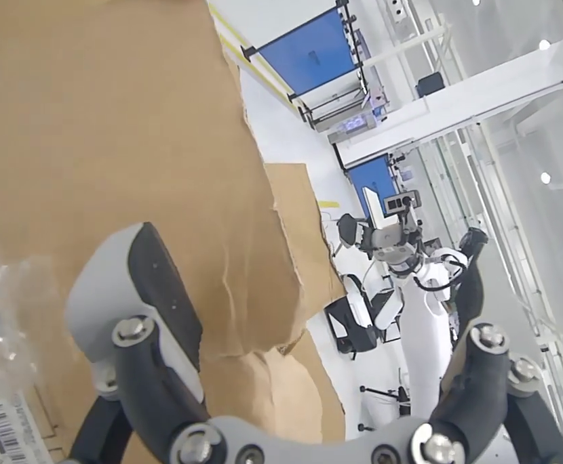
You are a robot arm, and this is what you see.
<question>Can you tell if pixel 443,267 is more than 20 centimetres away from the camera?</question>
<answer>yes</answer>
